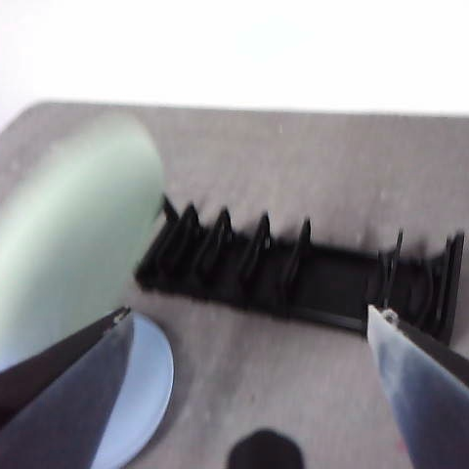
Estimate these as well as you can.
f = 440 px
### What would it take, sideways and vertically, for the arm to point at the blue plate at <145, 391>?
135 millimetres to the left and 291 millimetres down

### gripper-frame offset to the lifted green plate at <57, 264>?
143 millimetres to the left, 61 millimetres down and 169 millimetres forward

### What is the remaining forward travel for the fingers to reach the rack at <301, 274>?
398 millimetres

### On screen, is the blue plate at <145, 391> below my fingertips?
Yes

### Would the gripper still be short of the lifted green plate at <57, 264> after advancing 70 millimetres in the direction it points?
Yes

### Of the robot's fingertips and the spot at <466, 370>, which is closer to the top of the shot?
The robot's fingertips

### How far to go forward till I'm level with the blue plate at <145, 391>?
304 millimetres

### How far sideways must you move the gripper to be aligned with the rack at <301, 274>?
55 millimetres to the right

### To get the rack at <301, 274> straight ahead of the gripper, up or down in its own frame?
Down

